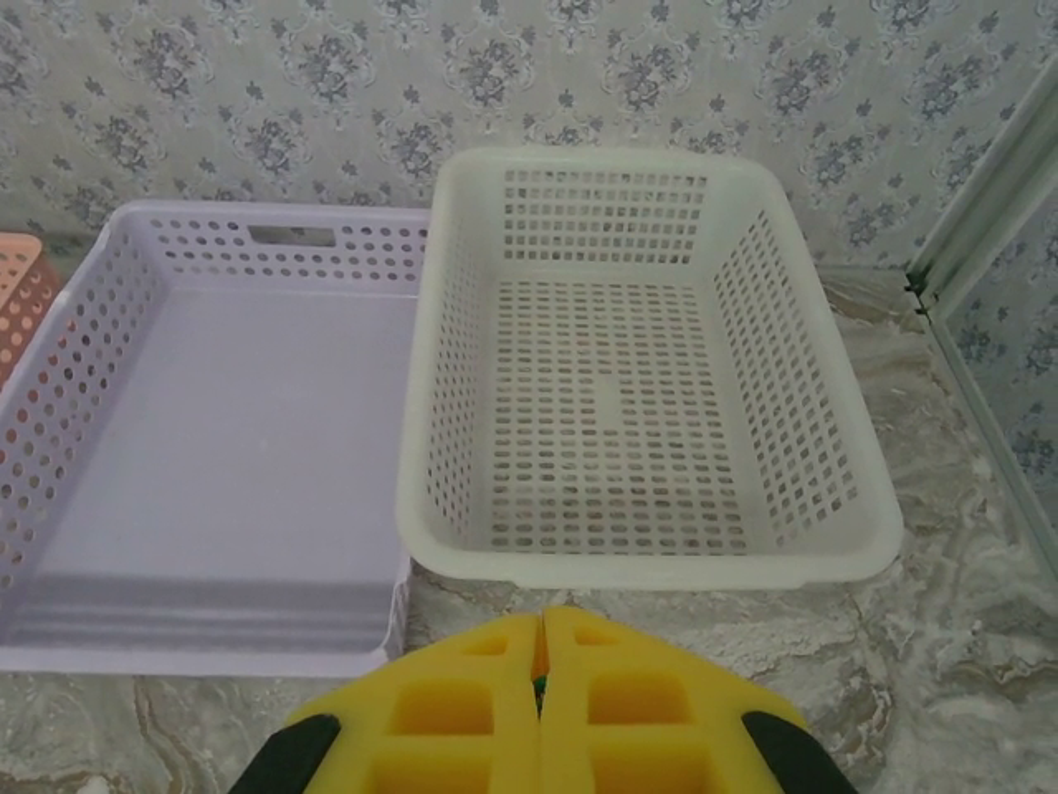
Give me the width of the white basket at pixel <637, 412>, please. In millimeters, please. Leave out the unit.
264
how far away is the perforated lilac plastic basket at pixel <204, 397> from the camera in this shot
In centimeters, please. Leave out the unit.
48.3
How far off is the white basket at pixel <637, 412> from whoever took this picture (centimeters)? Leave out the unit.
48.9
